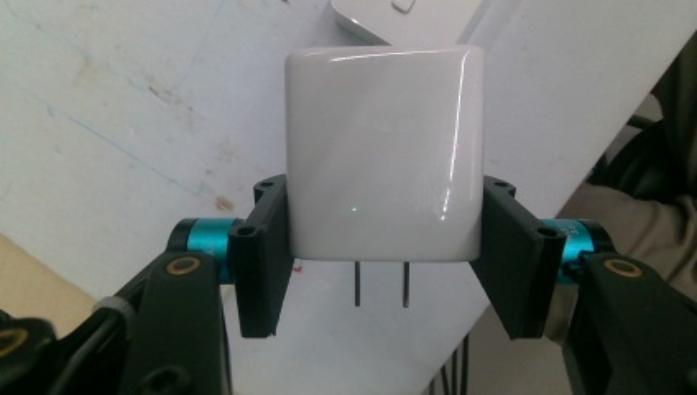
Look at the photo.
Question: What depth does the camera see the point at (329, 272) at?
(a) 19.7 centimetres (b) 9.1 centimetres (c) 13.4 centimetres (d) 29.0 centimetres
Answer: d

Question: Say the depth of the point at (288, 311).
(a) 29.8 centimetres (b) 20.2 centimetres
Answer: a

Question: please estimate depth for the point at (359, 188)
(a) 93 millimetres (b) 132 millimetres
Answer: a

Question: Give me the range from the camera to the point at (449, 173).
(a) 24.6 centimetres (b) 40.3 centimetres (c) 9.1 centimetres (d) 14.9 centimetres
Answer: c

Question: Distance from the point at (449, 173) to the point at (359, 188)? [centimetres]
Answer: 2.3 centimetres

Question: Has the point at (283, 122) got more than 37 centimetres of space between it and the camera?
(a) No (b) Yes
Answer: a

